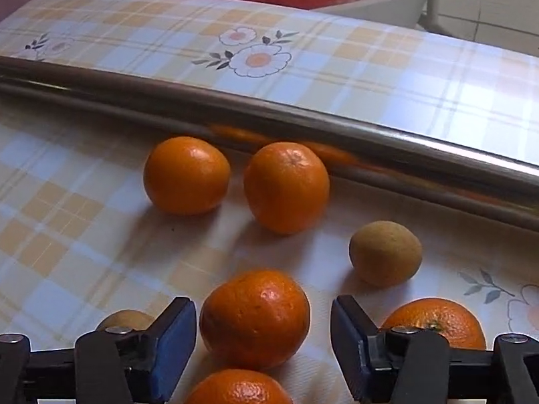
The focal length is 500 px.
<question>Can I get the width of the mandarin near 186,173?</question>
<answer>about 1.5 inches</answer>
